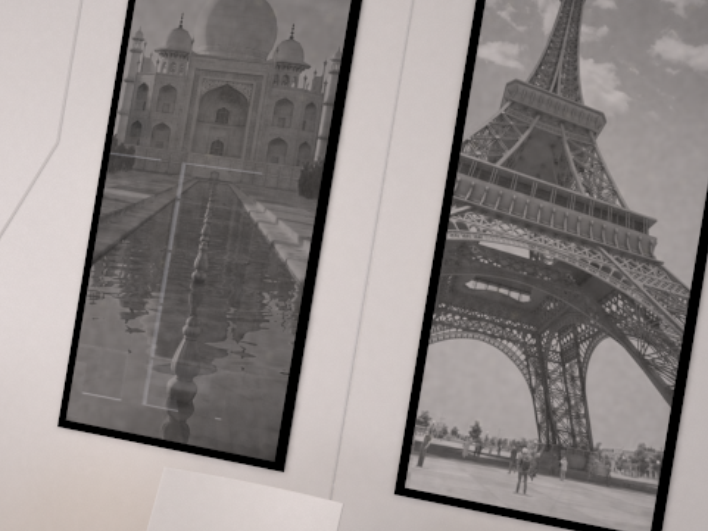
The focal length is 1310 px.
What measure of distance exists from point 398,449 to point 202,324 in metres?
0.74

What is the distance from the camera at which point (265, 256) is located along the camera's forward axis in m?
4.14

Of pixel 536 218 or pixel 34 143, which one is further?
pixel 34 143

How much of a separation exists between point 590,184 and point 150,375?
4.93 feet

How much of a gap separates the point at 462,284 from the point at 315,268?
46cm

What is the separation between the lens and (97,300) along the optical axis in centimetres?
424

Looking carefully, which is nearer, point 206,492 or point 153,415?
point 206,492

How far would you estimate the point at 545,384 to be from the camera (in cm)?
393

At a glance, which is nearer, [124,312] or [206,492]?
[206,492]

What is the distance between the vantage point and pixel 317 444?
408cm

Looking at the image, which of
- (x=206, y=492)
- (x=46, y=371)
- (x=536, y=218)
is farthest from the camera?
(x=46, y=371)

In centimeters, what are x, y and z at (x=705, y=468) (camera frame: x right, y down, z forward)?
(101, 59, 384)

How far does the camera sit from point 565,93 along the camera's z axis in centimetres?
399

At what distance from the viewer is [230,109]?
4205 mm

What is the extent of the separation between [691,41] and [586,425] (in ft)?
3.82

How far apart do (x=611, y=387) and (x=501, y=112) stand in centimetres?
89

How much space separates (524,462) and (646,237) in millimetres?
754

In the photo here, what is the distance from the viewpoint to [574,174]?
3.96m

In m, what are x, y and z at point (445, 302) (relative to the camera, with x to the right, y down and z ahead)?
(0.28, 0.11, 4.01)

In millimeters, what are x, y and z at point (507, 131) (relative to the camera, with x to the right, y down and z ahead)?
(460, -404, 4016)

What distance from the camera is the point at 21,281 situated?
432 cm

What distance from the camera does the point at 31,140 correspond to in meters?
4.36

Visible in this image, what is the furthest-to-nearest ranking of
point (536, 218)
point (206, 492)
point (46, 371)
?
point (46, 371) → point (536, 218) → point (206, 492)
